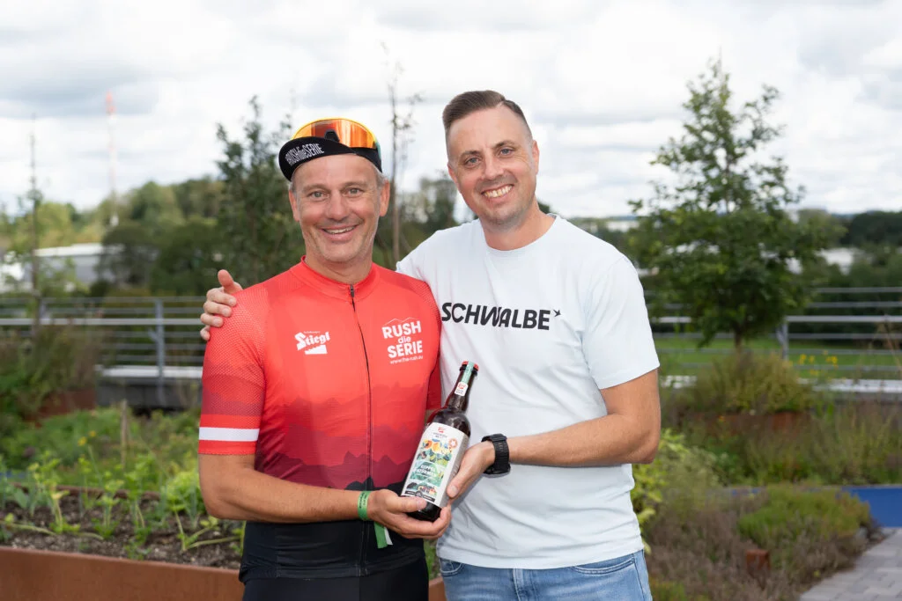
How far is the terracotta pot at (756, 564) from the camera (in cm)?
629.3
